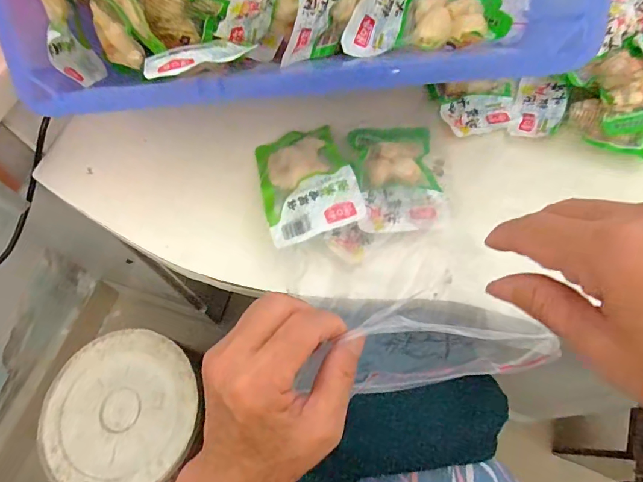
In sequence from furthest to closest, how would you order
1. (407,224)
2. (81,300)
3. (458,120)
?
(81,300), (458,120), (407,224)

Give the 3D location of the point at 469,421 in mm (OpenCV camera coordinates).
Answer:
(133, 163, 380)

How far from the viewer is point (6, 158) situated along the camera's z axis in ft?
1.379

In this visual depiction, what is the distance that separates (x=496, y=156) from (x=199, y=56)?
0.288m

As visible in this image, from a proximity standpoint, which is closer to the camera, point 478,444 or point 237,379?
point 237,379

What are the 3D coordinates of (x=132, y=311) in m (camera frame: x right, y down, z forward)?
(-0.513, 0.192, 1.100)

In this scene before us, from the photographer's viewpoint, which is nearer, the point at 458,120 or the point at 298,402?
the point at 298,402

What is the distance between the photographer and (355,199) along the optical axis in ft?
1.128

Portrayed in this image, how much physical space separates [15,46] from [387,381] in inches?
14.62

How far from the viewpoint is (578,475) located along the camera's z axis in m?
0.788

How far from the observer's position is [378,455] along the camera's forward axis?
379 mm

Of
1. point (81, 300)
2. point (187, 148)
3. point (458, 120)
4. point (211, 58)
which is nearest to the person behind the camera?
point (211, 58)

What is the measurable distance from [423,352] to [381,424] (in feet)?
0.366

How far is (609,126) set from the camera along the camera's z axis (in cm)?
38.4

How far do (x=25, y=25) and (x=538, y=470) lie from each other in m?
1.031

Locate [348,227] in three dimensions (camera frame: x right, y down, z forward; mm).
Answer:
(24, -12, 376)

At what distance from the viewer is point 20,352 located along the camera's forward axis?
2.805 feet

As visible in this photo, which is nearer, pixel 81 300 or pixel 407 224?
pixel 407 224

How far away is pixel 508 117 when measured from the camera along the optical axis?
1.373 feet

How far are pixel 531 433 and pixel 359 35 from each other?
852mm

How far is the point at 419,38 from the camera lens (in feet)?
1.039

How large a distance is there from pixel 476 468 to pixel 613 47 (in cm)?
40.9

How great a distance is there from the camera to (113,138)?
0.454 meters
